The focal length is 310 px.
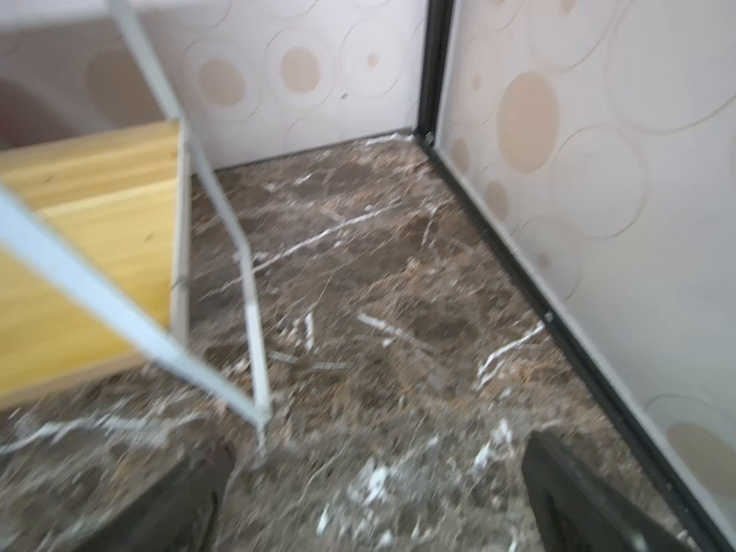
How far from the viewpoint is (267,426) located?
0.910 feet

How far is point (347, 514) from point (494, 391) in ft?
0.517

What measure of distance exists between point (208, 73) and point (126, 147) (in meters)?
0.265

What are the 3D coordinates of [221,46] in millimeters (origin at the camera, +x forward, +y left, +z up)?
(416, 195, 285)

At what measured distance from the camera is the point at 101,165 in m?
0.224

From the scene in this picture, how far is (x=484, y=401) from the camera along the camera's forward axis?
0.279 m

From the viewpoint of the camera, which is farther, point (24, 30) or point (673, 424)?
point (24, 30)

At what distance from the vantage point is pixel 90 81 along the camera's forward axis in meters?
0.405

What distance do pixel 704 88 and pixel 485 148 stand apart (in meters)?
0.259

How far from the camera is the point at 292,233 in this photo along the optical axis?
405 millimetres

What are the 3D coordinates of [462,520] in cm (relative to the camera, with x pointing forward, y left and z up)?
(23.2, -7.2, -17.3)

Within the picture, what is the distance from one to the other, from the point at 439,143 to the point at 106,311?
56.4 centimetres

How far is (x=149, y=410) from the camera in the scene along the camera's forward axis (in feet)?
0.952

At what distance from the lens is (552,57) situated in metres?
0.305

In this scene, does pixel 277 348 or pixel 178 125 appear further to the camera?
pixel 277 348

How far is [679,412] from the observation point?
0.271 metres

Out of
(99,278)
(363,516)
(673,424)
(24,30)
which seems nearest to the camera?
(99,278)

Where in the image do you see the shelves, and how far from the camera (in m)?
(83, 210), 0.198 m
